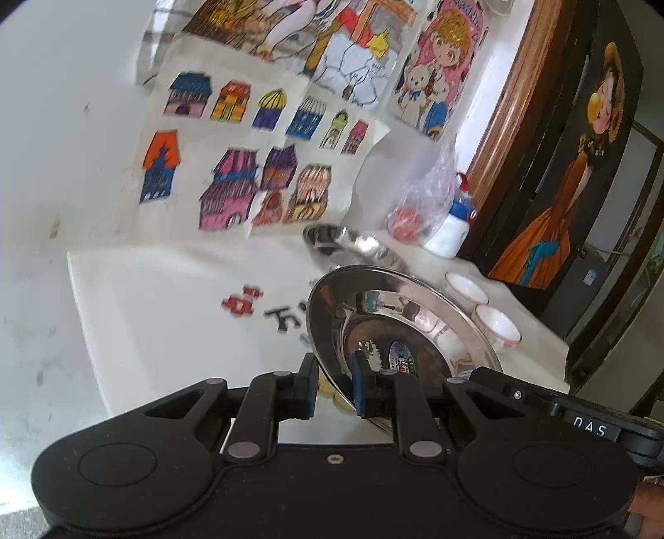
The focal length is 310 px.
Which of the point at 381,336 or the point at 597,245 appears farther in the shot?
the point at 597,245

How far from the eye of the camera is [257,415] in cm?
7.3

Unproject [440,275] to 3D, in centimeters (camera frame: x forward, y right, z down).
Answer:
(59.6, 21.1, -2.2)

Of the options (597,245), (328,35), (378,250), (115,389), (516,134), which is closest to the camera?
(115,389)

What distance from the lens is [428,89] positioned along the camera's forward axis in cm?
51.1

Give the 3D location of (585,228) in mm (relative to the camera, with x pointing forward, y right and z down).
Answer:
(1156, 1252, -289)

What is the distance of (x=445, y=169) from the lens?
59.4 centimetres

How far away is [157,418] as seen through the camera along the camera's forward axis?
6.5 cm

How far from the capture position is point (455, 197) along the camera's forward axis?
63.4cm

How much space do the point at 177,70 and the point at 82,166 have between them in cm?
13.1

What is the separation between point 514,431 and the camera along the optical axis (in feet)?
0.199

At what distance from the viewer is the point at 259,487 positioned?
4.9cm

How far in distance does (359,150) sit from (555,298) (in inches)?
62.99

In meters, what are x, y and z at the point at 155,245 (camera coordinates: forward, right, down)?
(0.318, -0.209, -0.048)

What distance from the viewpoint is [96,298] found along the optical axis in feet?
0.718

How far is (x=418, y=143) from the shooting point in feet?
1.983

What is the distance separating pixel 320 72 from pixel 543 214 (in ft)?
3.363

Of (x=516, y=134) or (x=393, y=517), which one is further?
(x=516, y=134)

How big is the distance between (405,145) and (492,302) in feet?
1.203

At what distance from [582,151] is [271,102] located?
1.210 metres

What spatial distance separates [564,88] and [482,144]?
0.468 meters

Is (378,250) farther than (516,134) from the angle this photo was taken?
No

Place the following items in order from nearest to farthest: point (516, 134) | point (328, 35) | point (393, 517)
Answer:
point (393, 517)
point (328, 35)
point (516, 134)
